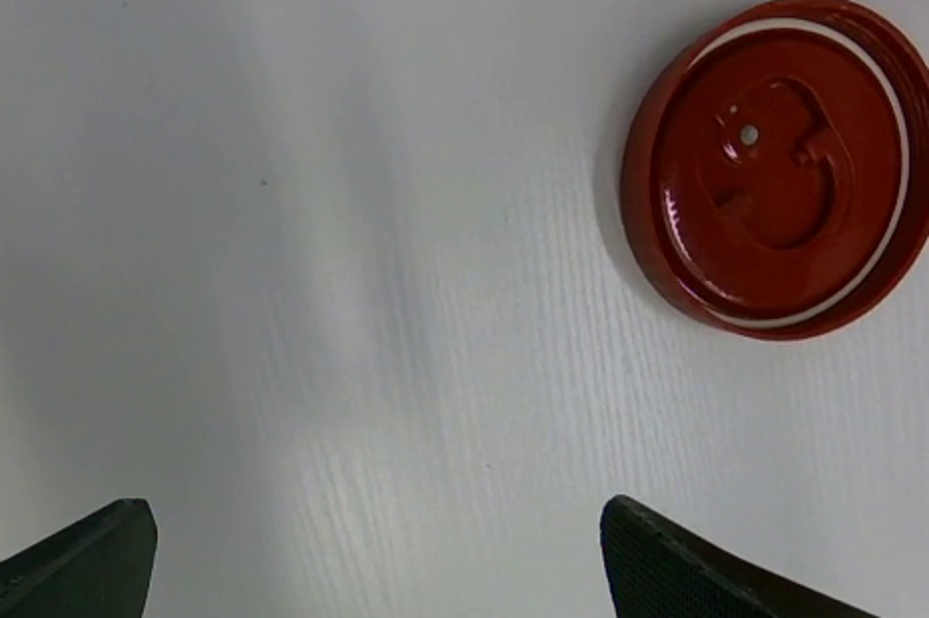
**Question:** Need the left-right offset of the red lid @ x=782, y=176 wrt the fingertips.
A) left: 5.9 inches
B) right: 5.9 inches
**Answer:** B) right: 5.9 inches

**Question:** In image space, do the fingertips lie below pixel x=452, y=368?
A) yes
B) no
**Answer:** A) yes

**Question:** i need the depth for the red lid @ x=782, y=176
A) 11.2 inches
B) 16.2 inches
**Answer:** A) 11.2 inches

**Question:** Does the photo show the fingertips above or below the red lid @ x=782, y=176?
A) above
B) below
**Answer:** B) below

